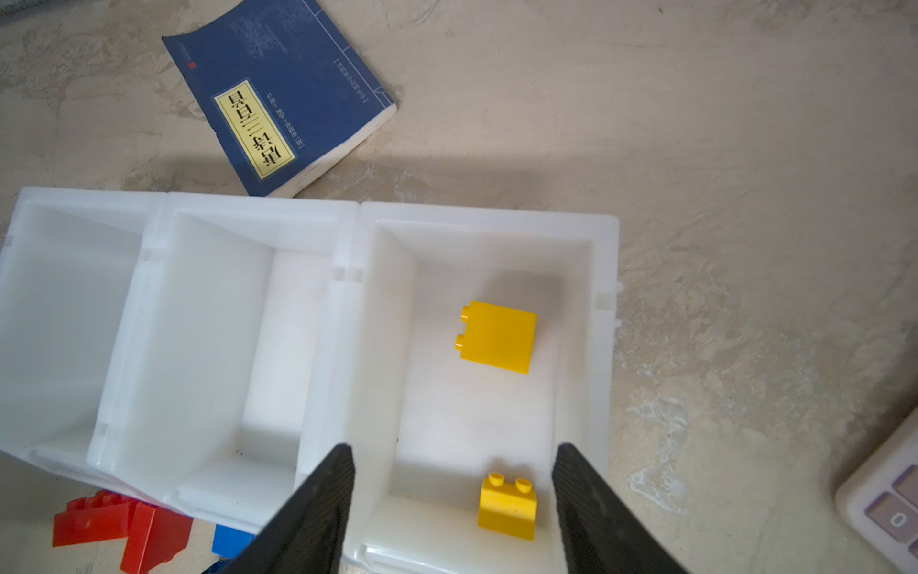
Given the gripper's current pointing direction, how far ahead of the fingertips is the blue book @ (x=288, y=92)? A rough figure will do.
24 centimetres
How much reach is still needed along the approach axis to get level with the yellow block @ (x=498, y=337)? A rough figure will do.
9 centimetres
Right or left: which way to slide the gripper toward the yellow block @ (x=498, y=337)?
right
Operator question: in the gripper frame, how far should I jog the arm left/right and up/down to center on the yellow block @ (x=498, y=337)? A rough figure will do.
right: 3 centimetres and down: 2 centimetres
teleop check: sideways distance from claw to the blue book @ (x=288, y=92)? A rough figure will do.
left: 13 centimetres
